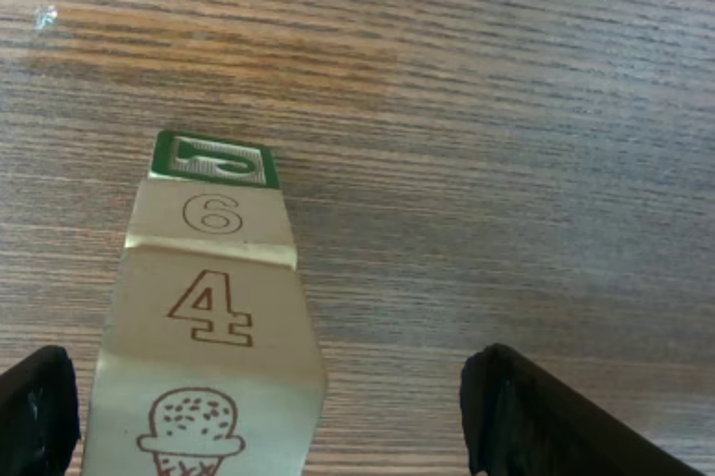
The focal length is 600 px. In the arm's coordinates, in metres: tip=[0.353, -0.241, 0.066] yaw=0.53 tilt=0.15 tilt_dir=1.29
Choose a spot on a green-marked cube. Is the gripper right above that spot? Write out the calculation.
Green-marked cube: pixel (194, 157)
Spot straight below the gripper: (275, 377)
Gap right in the picture ≈ -0.014 m
Gap up in the picture ≈ 0.016 m
Picture right, in the arm's axes = (cos(yaw), sin(yaw)) = (cos(0.53), sin(0.53)) = (0.863, 0.506)
Picture up, in the arm's axes = (-sin(yaw), cos(yaw)) = (-0.506, 0.863)
Move = gap right × picture right + gap up × picture up = -0.014 × (0.863, 0.506) + 0.016 × (-0.506, 0.863) = (-0.020, 0.007) m
New position = tip + move = (0.353, -0.241) + (-0.020, 0.007) = (0.333, -0.234) m
Distance to move = √((-0.020)² + 0.007²) = 0.021 m
Lined up (within 0.02 m)? 0.021 ≥ 0.02, so no
